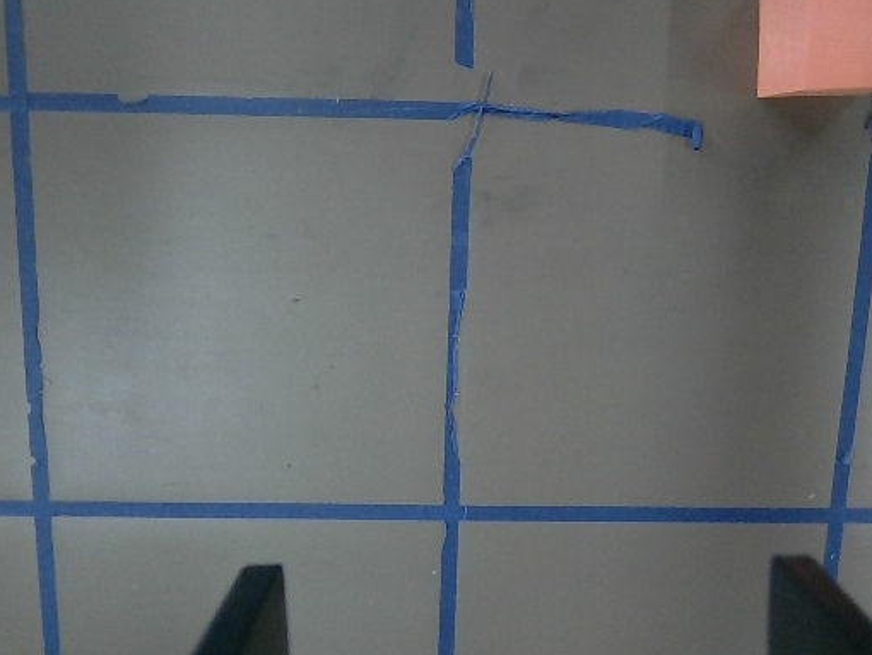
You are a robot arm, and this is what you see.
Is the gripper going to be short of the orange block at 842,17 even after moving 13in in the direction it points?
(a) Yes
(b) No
b
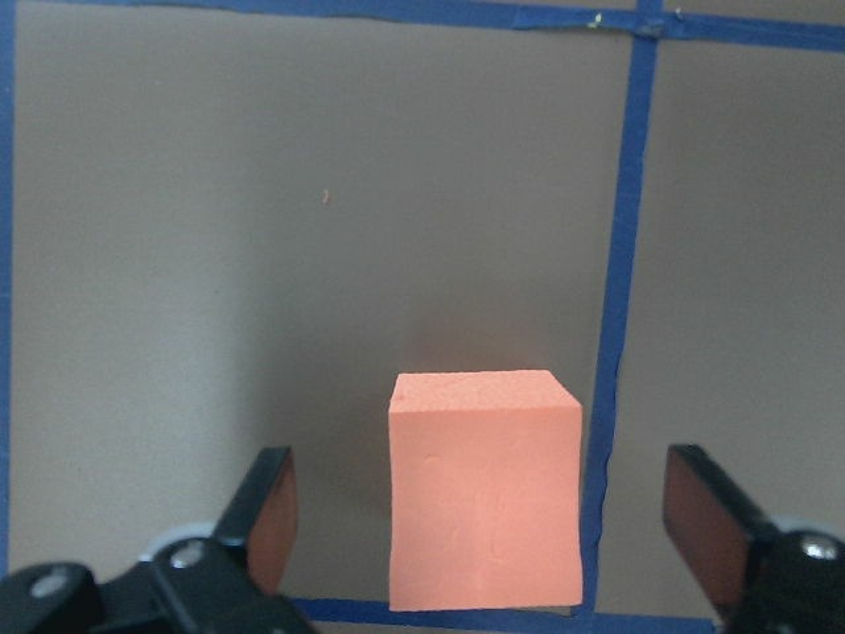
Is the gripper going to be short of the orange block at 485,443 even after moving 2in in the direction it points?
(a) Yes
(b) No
b
